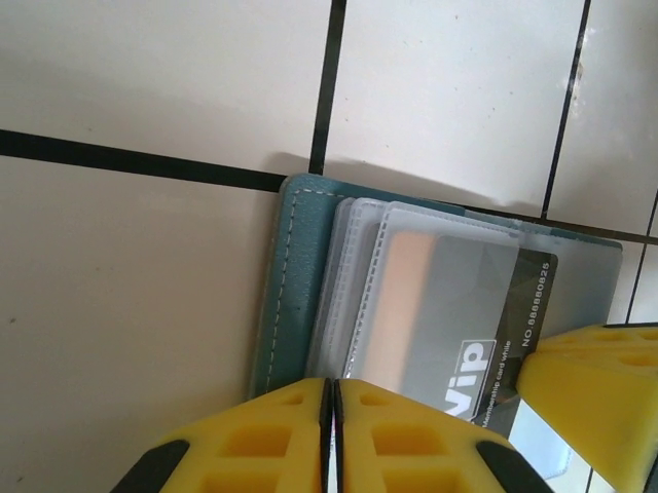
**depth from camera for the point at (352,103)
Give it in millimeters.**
roughly 96 mm

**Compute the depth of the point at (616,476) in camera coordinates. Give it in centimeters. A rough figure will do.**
roughly 11 cm

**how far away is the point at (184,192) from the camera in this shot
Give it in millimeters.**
roughly 79 mm

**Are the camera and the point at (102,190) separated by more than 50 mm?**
yes

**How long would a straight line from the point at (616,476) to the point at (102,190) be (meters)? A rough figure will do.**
roughly 0.14 m

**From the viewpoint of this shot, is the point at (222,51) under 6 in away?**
yes

